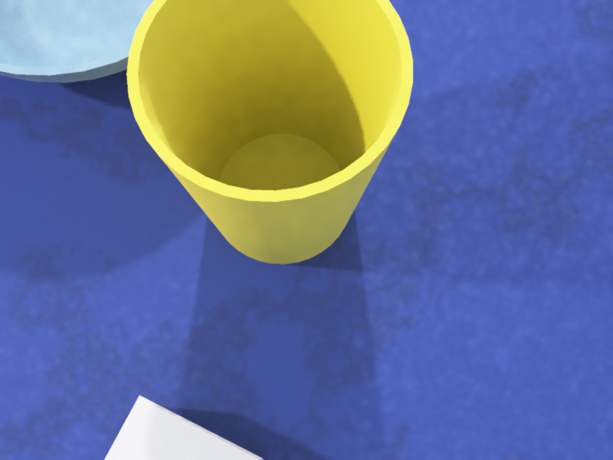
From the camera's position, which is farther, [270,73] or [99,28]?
[99,28]

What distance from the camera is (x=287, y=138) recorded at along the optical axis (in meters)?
0.339

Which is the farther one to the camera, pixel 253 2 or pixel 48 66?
pixel 48 66

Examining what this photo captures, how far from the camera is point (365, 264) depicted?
1.075 feet

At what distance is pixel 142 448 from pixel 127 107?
0.140m

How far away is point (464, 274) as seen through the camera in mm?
326

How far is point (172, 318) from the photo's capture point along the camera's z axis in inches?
12.66

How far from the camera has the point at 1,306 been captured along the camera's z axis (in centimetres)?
32.3

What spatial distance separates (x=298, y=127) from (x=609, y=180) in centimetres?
12.3

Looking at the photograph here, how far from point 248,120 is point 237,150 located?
0.017 metres

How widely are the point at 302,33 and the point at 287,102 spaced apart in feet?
0.140

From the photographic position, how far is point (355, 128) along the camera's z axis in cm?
30.1

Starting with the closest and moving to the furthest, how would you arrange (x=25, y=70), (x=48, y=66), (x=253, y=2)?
(x=253, y=2) < (x=25, y=70) < (x=48, y=66)

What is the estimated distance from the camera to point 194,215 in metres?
0.334

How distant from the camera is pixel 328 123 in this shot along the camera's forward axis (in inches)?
12.60

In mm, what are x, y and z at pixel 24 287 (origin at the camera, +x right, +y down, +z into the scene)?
(-106, 21, 325)

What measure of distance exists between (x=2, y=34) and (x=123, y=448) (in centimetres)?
17.5

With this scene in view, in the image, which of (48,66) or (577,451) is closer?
(577,451)

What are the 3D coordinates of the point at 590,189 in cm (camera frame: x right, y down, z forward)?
(11.0, -1.6, 33.6)

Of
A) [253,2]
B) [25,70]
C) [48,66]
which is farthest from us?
[48,66]

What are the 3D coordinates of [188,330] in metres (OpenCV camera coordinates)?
(-0.043, 0.037, 0.320)

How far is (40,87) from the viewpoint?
0.351 metres

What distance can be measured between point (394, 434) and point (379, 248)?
0.069m
